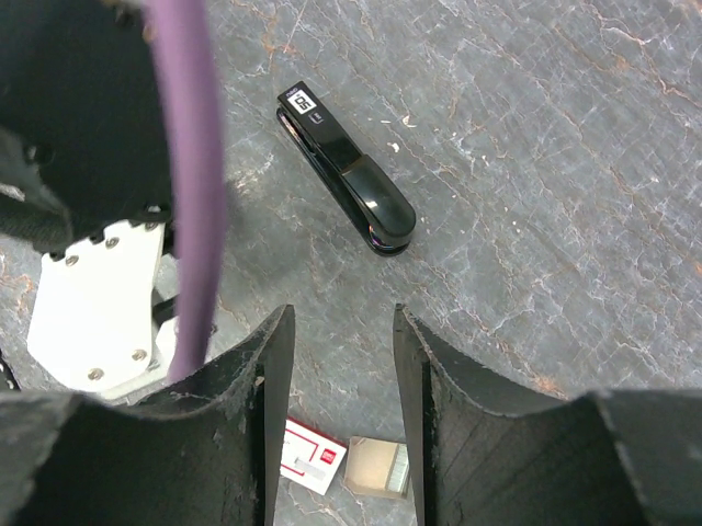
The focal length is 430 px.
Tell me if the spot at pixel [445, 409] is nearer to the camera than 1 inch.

No

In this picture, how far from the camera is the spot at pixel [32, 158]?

I'd estimate 3.6 inches.

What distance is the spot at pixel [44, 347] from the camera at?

About 6.7 inches.

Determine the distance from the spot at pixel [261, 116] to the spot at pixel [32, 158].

The distance is about 11.0 inches.

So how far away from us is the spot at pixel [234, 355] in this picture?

Looks like 4.0 inches.

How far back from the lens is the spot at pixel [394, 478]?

Roughly 13.3 inches from the viewpoint.

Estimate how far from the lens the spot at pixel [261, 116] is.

13.9 inches or so.

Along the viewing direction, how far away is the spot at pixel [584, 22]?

The spot at pixel [584, 22] sits about 14.7 inches away.

